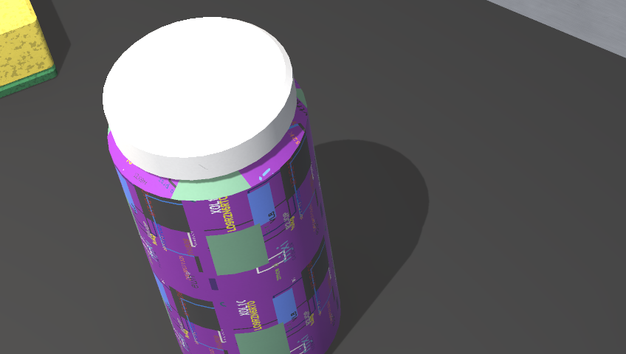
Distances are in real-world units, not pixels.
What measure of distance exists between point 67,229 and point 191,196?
0.173 m

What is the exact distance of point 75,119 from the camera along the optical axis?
1.969 ft

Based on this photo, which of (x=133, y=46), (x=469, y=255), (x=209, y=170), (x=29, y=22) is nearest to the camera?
(x=209, y=170)

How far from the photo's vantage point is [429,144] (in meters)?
0.566

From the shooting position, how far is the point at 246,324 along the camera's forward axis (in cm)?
45.5

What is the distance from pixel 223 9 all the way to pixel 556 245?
0.216 m

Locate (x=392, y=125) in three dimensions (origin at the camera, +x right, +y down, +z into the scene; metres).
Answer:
(0.036, -0.023, 0.575)

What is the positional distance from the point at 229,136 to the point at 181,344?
0.435ft

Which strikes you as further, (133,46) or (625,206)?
(625,206)

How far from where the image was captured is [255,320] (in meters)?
0.455

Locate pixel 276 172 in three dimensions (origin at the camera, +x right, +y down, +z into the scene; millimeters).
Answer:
(-12, -1, 405)

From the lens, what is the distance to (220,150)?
0.388m

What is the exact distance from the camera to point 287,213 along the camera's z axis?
1.385 feet

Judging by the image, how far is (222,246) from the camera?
41.9 centimetres

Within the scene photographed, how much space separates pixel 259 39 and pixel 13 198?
20.4 centimetres

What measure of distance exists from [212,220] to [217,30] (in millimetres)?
63

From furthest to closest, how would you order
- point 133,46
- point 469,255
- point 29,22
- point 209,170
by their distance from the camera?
1. point 29,22
2. point 469,255
3. point 133,46
4. point 209,170

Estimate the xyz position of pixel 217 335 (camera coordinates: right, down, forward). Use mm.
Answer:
(-35, 58, 463)

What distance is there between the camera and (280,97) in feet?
1.304

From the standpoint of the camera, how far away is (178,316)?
1.537 ft

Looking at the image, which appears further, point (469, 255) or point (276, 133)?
point (469, 255)

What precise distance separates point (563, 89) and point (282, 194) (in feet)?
0.690
